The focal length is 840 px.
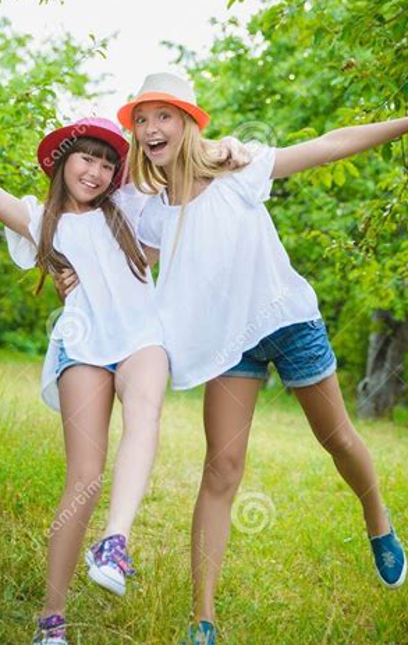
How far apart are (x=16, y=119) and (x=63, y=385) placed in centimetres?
236

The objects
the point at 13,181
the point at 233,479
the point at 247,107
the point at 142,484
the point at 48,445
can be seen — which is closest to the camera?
the point at 142,484

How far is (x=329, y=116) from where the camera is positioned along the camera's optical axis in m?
13.1

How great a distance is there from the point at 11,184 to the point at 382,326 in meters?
11.0

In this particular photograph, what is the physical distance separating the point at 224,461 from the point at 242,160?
1.15m

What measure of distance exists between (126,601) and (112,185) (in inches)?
65.8

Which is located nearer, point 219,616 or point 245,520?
point 219,616

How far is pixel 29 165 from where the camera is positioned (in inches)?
185

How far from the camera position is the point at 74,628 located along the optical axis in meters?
3.24

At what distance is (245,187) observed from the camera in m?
3.16

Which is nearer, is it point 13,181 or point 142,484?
point 142,484

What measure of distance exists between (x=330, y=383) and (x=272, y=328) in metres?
0.42

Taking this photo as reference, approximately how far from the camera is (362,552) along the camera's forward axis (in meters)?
4.65

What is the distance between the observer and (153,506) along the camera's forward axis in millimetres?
5354

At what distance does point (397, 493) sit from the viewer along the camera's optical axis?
6.27 m

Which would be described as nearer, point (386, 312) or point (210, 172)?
point (210, 172)

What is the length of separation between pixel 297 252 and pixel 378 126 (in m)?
11.4

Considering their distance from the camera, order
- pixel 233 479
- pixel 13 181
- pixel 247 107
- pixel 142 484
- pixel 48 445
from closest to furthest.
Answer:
1. pixel 142 484
2. pixel 233 479
3. pixel 13 181
4. pixel 48 445
5. pixel 247 107

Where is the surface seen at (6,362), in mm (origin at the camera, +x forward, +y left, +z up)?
(14336, 3403, -692)

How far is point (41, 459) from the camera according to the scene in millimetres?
5339

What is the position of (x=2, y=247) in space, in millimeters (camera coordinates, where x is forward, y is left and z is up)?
(18452, 4523, 1680)

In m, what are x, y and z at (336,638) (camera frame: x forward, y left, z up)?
(3.46, -0.52, -1.24)

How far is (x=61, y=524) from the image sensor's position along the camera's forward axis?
9.71 feet
